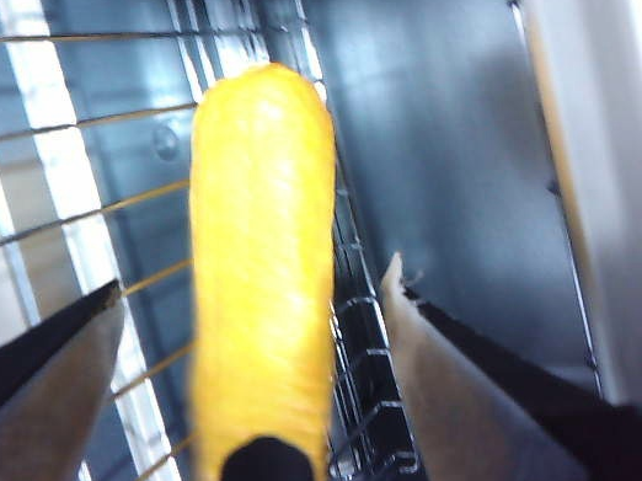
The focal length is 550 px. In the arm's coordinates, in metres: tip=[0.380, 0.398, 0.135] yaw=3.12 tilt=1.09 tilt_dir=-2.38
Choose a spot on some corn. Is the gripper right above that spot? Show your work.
Corn: pixel (261, 277)
Going straight down, the gripper lands at: (257, 294)
Error right in the picture ~ -0.014 m
Error up in the picture ~ 0.002 m
Picture right, in the arm's axes = (cos(yaw), sin(yaw)) = (cos(3.12), sin(3.12)) = (-1.000, 0.022)
Picture up, in the arm's axes = (-sin(yaw), cos(yaw)) = (-0.022, -1.000)
Move = error right * picture right + error up * picture up = -0.014 * (-1.000, 0.022) + 0.002 * (-0.022, -1.000) = (0.014, -0.002) m
Target = tip + move = (0.380, 0.398) + (0.014, -0.002) = (0.394, 0.396) m
Length of the move = sqrt(0.014**2 + (-0.002)**2) = 0.014 m
Lined up (within 0.02 m)? 0.014 < 0.02, so yes
